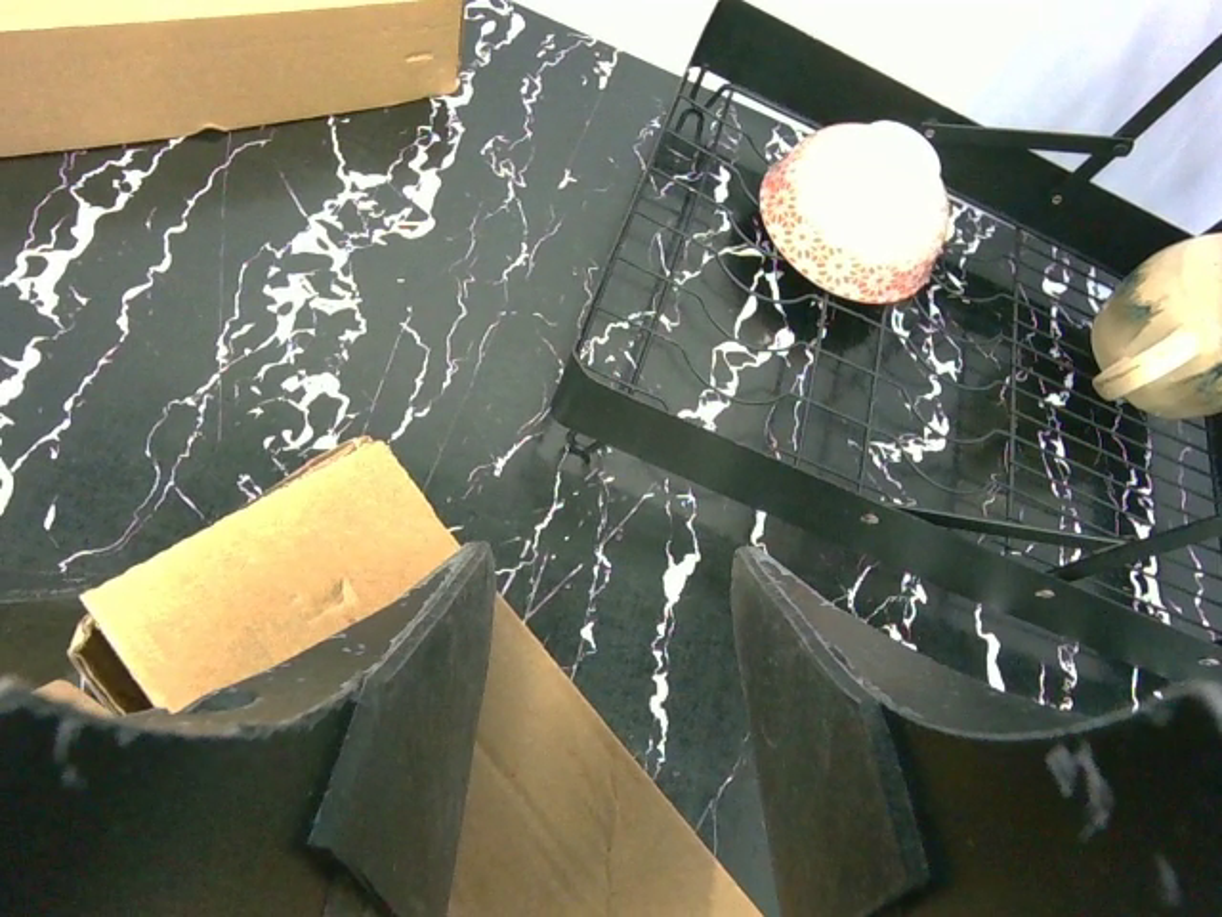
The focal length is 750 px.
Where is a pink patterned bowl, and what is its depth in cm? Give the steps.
Pixel: (854, 209)
Edges: (765, 219), (948, 210)
Size in pixels = √((948 - 765)² + (219 - 210)²) = 183 px
True size ≈ 10.2 cm
Distance = focal length · true size / size in pixels = 750 · 10.2 / 183 = 41.8 cm
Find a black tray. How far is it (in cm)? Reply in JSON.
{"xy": [923, 419], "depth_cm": 44.5}
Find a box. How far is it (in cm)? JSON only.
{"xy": [96, 71], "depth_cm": 33.7}
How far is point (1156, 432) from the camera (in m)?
0.499
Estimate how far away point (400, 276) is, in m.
0.385
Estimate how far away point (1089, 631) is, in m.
0.373
